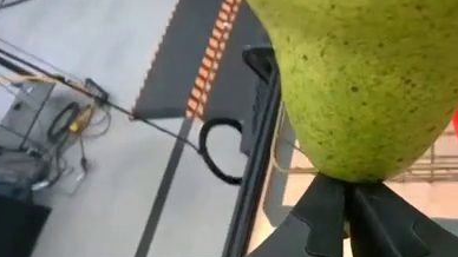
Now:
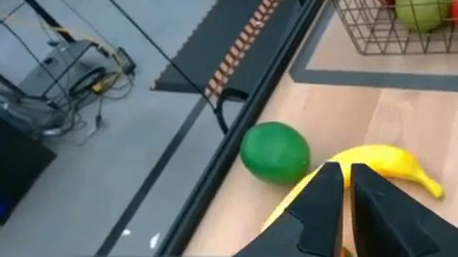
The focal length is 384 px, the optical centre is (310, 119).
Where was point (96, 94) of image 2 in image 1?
[75, 134]
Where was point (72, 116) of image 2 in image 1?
[57, 163]
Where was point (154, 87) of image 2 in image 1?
[132, 117]
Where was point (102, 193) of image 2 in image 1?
[106, 245]
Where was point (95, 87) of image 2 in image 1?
[71, 127]
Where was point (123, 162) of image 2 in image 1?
[120, 206]
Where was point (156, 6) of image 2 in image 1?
[114, 21]
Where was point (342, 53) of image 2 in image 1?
hidden
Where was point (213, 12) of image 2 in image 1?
[175, 19]
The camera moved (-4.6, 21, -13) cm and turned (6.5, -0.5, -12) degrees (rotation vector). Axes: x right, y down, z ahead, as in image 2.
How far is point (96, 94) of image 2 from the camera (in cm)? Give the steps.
Match in image 1: (75, 134)
Lens distortion: small
Corrected for the turn = (75, 134) rotated by (-6.5, 0.5, 12) degrees = (76, 128)
Parallax in y = 128 − 94 = 34 px
Pixels from centre = 128 − 119 = 9 px
Depth = (focal length × move down − pixels from centre × move ahead) ÷ parallax = (384 × 21 − 9 × (-13)) ÷ 34 = (8064 − (-117)) ÷ 34 = 8181 ÷ 34 = 240.6 cm
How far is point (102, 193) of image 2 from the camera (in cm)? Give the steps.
Match in image 1: (106, 245)
Lens distortion: small
Corrected for the turn = (106, 245) rotated by (-6.5, 0.5, 12) degrees = (75, 247)
Parallax in y = 247 − 193 = 54 px
Pixels from centre = 247 − 119 = 128 px
Depth = (focal length × move down − pixels from centre × move ahead) ÷ parallax = (384 × 21 − 128 × (-13)) ÷ 54 = (8064 − (-1664)) ÷ 54 = 9728 ÷ 54 = 180.1 cm
